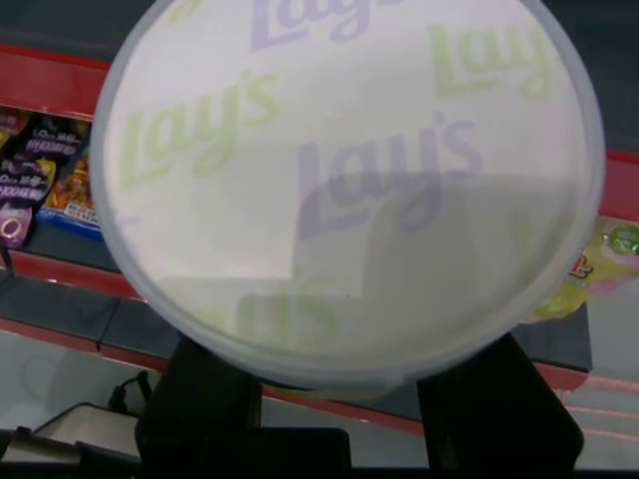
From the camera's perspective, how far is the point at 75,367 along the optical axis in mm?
1065

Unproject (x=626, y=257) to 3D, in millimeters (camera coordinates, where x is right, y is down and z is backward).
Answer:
(344, 20, -508)

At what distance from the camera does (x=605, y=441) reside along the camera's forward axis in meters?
1.05

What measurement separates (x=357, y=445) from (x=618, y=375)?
0.68 m

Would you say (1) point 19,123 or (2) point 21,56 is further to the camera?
(1) point 19,123

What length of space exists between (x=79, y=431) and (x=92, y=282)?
36.1cm

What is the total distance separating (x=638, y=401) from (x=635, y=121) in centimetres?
113.9

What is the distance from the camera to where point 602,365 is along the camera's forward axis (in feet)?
3.80

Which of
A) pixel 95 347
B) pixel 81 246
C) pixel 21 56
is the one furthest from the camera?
pixel 95 347

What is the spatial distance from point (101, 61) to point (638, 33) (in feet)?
1.15

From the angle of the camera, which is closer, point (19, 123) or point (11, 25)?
point (11, 25)

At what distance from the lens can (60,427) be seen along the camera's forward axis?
0.82 metres

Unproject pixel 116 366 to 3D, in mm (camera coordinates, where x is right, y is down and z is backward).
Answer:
(-513, 321, -1072)

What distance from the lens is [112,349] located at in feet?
3.33

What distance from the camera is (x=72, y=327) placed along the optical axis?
3.316 feet

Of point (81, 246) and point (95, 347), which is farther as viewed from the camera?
point (95, 347)

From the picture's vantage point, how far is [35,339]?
1.08 m

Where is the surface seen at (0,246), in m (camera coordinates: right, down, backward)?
(-0.499, 0.012, -0.653)

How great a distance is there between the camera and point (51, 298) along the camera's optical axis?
3.390 feet

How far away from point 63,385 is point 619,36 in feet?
4.03

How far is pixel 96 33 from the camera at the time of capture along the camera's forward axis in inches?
10.77

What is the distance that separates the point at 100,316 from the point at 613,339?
1.30 m

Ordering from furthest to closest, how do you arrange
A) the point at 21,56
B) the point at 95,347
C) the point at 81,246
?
the point at 95,347, the point at 81,246, the point at 21,56
